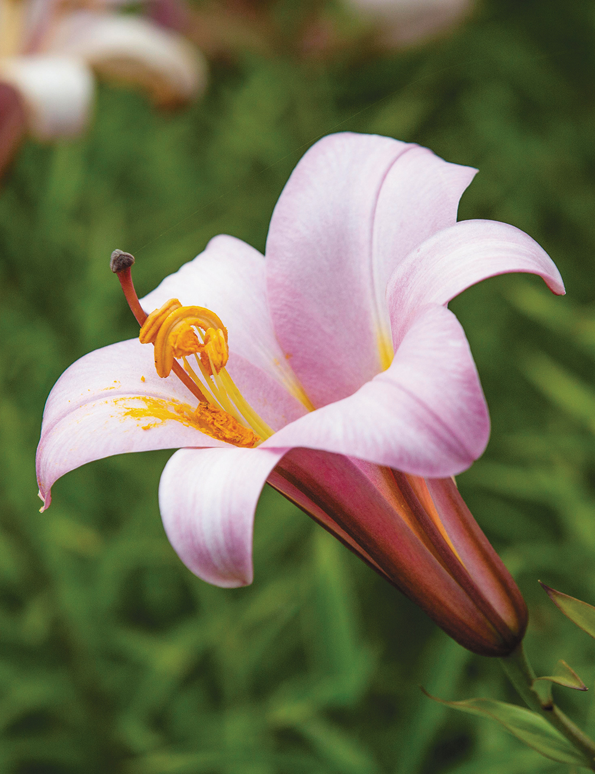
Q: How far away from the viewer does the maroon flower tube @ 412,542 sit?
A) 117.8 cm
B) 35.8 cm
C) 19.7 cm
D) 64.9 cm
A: B
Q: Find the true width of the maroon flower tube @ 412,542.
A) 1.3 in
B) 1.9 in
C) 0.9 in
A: A
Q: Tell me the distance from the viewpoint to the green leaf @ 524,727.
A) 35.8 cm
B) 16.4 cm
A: A
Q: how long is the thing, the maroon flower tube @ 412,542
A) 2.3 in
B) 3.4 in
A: B
